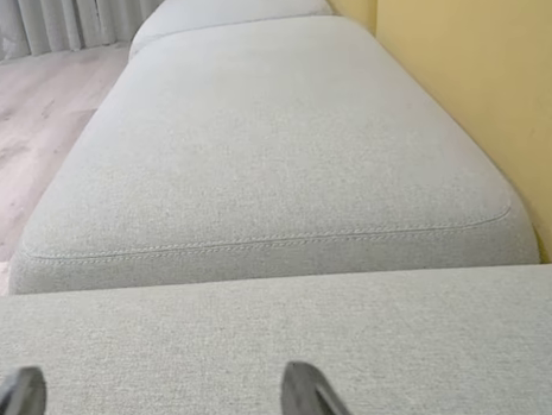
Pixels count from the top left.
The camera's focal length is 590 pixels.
distance from camera to the surface at 290,68?
=> around 108.6 centimeters
I want to know how far the surface at 67,220 is from the surface at 511,43.
=> around 54.7 centimeters
depth from camera for the surface at 511,43
=> around 78.4 centimeters
